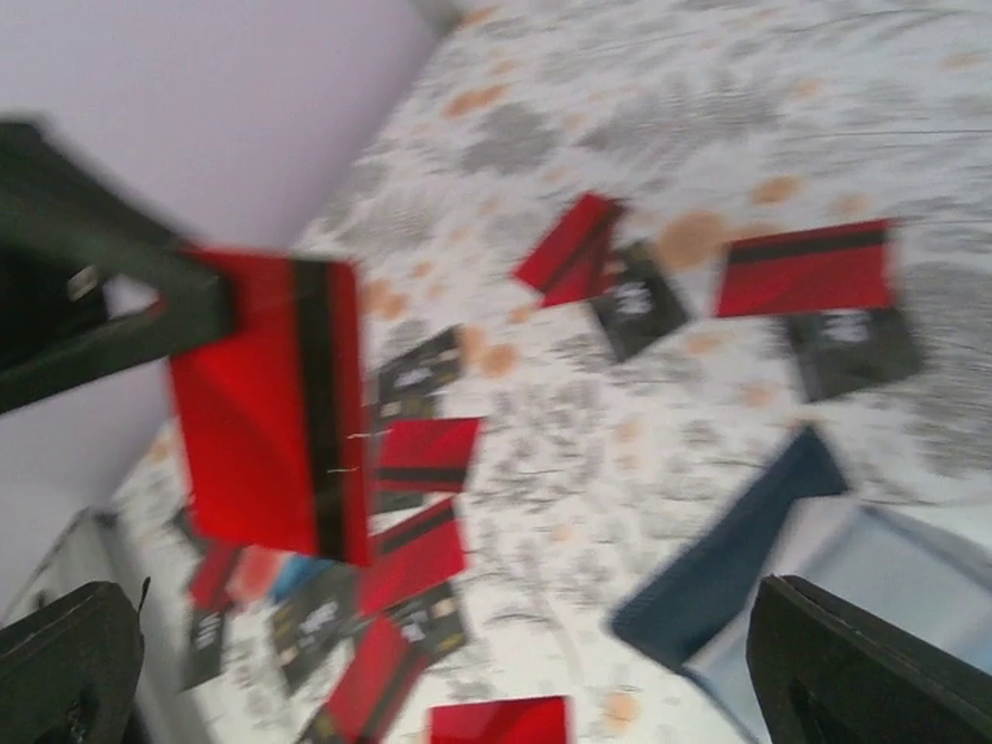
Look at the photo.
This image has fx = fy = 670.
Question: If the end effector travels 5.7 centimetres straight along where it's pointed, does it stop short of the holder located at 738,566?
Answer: yes

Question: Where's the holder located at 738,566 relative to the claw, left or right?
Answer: right

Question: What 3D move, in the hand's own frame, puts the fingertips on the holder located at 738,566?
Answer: 10.6 centimetres right, 9.6 centimetres down, 12.2 centimetres forward

